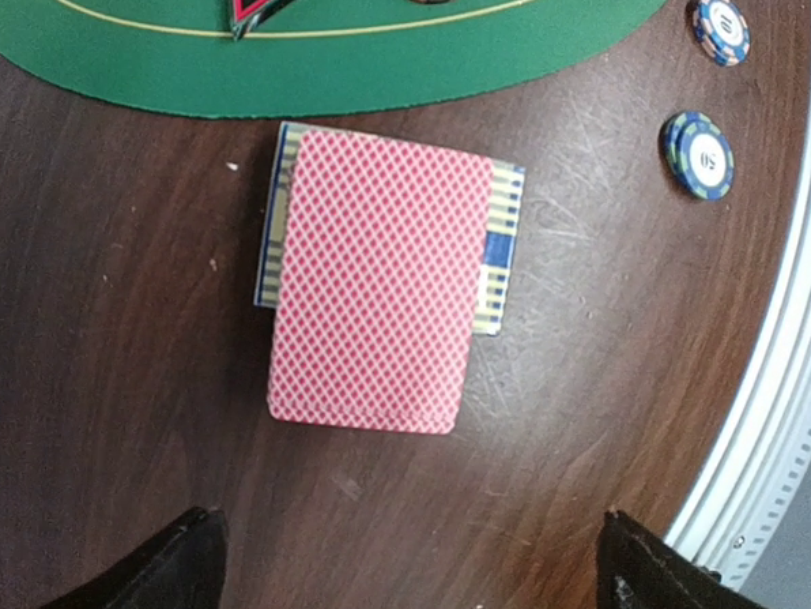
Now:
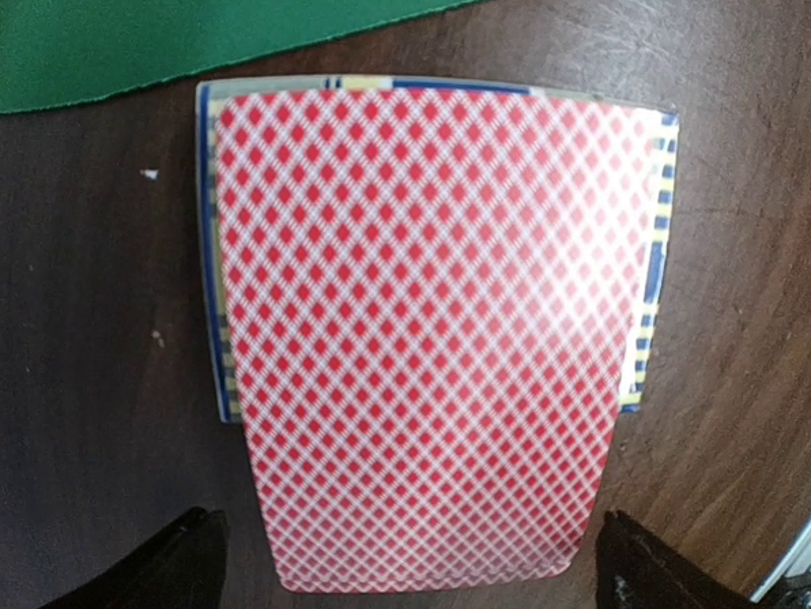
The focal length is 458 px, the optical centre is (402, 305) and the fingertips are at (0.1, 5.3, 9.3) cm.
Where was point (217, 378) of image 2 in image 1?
[260, 276]
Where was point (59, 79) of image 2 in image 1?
[185, 99]
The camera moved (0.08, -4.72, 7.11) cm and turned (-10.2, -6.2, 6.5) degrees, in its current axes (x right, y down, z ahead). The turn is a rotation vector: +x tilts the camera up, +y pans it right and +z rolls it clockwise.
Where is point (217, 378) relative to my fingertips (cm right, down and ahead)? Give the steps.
In image 1: (260, 276)
Lens distortion: small
Without the rotation = (260, 276) rotated by (10.2, 6.2, -6.5) degrees = (303, 208)
Disparity in y = 208 - 378 = -170 px
Pixels from centre = 208 - 305 = -97 px
Depth = (focal length * move down - pixels from centre * move ahead) / disparity = (458 * (-4.72) - (-97) * 7.11) / (-170) = (-2161.76 - (-689.67)) / (-170) = -1472.09 / (-170) = 8.7 cm
Right of the camera ~ -3.7 cm
Down from the camera ~ 1.5 cm
Offset = (right, down, depth) - fingertips = (-3.7, 1.5, 8.7) - (0.1, 5.3, 9.3) = (-3.8, -3.8, -0.6) cm
Between the fingers? no
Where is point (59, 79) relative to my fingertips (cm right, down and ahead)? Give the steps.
In image 1: (185, 99)
Lens distortion: too large to triangulate
Depth by eye ~ 7.8 cm
Right of the camera ~ -8.1 cm
Down from the camera ~ -5.4 cm
Offset = (right, down, depth) - fingertips = (-8.1, -5.4, 7.8) - (0.1, 5.3, 9.3) = (-8.2, -10.7, -1.5) cm
Between the fingers? no
